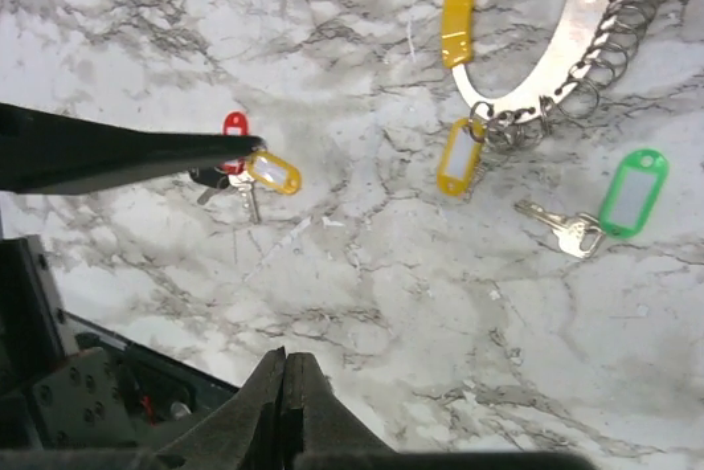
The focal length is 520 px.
Side to side, the width of the green-tagged key near column 643, row 171 is about 0.023 m.
When the red-tagged key near column 234, row 122 and the green-tagged key near column 643, row 171 are compared by camera distance, the farther is the red-tagged key.
The object referred to as the green-tagged key near column 643, row 171 is roughly 0.048 m long.
